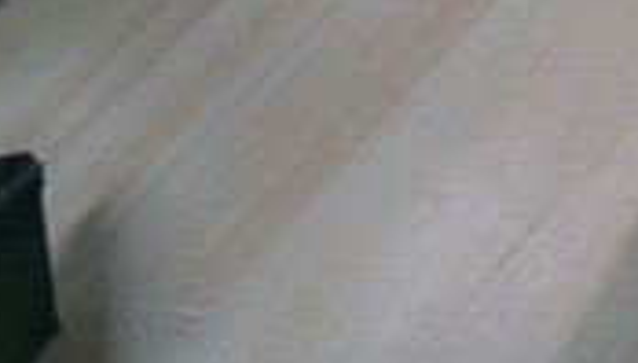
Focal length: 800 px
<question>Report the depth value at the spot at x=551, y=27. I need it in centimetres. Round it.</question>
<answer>12</answer>
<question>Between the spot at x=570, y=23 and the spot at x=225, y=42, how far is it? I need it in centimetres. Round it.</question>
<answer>5</answer>
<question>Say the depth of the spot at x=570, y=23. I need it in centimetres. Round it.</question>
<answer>12</answer>
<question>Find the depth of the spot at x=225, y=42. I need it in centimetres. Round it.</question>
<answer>12</answer>
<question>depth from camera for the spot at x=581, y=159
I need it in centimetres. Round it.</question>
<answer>11</answer>
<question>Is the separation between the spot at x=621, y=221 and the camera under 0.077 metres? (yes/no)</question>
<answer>no</answer>
